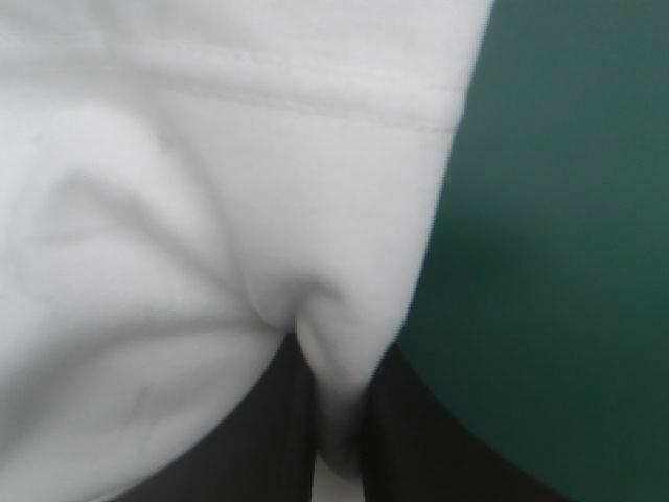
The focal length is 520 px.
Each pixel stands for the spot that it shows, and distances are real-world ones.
Input: Next, the distance between pixel (237, 431) and pixel (292, 388). Answer in a sentence.
Output: They're about 0.6 inches apart.
Input: From where this photo was taken, how far away is pixel (442, 459)? Tell me briefly.
Output: 2.7 inches.
Input: How far away from the viewer does pixel (560, 30) sit? Tell me briefly.
Output: Maybe 5.1 inches.
Input: In this picture, how far from the camera is pixel (423, 413)? Tell me briefly.
Output: 3.2 inches from the camera.
Input: Is pixel (292, 388) more distant from the camera than 1.9 inches? Reply YES or NO.
Output: YES.
